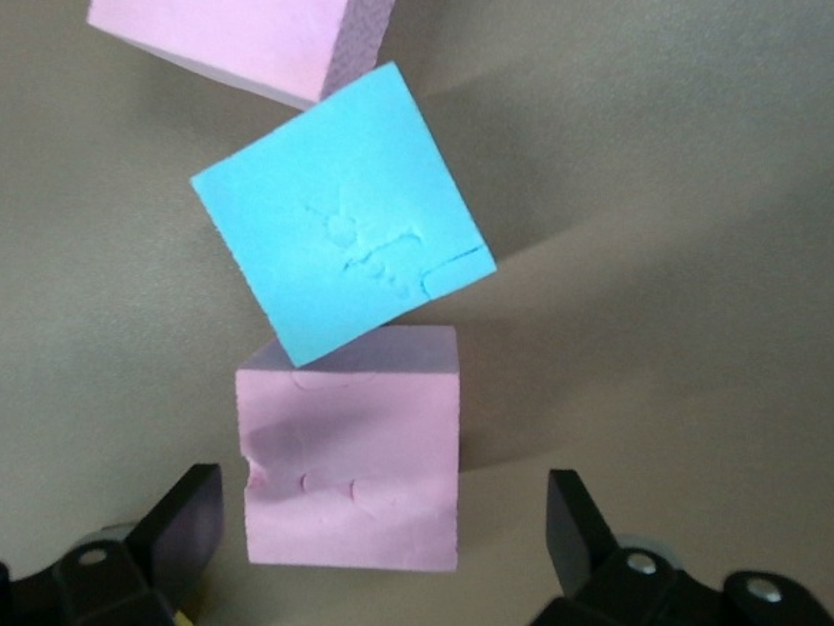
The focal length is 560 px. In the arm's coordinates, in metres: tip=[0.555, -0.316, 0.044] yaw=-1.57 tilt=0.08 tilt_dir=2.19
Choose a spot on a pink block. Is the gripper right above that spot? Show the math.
Pink block: pixel (356, 462)
Where the gripper would land: (385, 498)
Gap right in the image ~ -0.007 m
Gap up in the image ~ 0.015 m
Image right, in the arm's axes = (cos(yaw), sin(yaw)) = (cos(-1.57), sin(-1.57)) = (0.001, -1.000)
Image up, in the arm's axes = (-sin(yaw), cos(yaw)) = (1.000, 0.001)
Move = gap right * image right + gap up * image up = -0.007 * (0.001, -1.000) + 0.015 * (1.000, 0.001) = (0.015, 0.007) m
New position = tip + move = (0.555, -0.316) + (0.015, 0.007) = (0.570, -0.309) m
Length of the move = sqrt(0.015**2 + 0.007**2) = 0.017 m
Lined up (within 0.02 m)? 0.017 < 0.02, so yes
